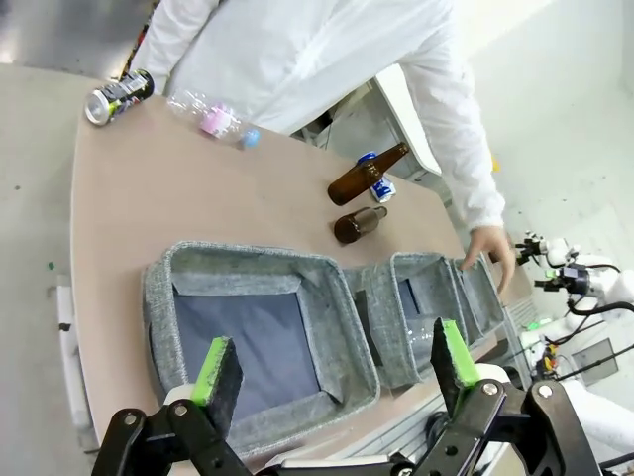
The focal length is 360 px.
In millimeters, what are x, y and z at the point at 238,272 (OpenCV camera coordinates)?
(-107, 39, 474)

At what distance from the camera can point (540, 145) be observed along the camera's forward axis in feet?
9.388

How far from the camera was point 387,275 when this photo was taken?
1.820ft

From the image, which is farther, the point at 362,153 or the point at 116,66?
the point at 362,153

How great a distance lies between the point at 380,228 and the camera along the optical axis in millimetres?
839

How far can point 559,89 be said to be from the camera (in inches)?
85.15

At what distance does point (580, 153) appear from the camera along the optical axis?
2632mm

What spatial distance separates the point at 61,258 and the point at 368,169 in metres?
1.089

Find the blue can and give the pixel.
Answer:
(377,188)

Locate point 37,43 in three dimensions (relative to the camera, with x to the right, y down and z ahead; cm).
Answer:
(-144.5, -103.1, 122.1)

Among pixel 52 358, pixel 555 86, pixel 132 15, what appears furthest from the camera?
pixel 555 86

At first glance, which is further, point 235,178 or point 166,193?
point 235,178

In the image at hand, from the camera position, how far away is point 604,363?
1.619 metres

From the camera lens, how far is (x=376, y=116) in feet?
7.468

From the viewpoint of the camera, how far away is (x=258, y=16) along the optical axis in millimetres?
479

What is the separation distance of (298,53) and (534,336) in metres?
1.868

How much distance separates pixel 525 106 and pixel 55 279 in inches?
121.83

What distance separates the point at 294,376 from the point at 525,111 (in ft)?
9.374
